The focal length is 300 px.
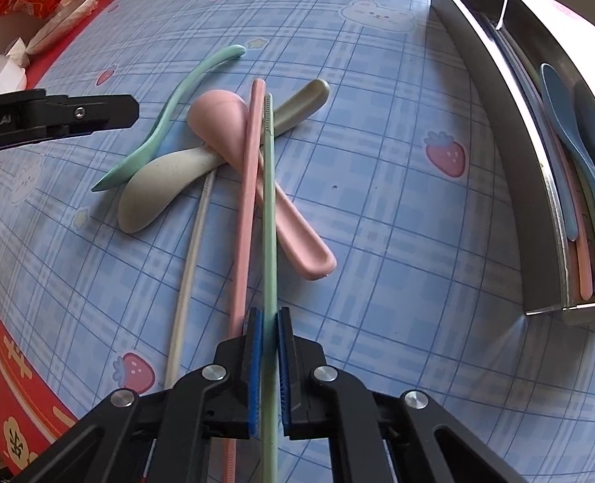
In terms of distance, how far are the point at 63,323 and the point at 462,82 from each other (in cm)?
32.3

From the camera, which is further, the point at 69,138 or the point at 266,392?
the point at 69,138

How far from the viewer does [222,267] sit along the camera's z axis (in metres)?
0.146

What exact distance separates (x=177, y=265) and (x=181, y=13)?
304 millimetres

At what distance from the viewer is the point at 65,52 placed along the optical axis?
306 millimetres

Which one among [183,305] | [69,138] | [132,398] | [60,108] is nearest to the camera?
[132,398]

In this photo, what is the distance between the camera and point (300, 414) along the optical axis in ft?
0.219

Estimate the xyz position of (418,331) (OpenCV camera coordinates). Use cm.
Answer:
(5.6, 4.0, 12.2)

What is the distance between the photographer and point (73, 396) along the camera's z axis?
13.3 cm

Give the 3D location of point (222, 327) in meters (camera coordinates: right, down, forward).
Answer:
(-0.036, 0.042, 0.136)

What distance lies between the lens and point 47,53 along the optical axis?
341 mm

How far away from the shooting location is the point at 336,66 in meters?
0.178

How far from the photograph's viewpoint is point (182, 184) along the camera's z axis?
15.3 cm

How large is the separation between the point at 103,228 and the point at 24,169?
19.1 centimetres

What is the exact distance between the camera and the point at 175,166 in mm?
152

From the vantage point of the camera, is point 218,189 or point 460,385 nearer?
point 460,385

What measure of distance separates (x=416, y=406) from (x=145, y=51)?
344 mm

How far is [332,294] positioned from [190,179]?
3.86 inches

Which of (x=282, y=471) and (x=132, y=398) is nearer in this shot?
(x=132, y=398)

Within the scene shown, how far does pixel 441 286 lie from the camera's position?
127 millimetres

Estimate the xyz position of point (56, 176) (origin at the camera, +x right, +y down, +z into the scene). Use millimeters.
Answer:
(-214, -60, 196)

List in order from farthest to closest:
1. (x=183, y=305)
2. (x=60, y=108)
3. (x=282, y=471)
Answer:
(x=183, y=305)
(x=282, y=471)
(x=60, y=108)

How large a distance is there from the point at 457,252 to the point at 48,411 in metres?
0.284
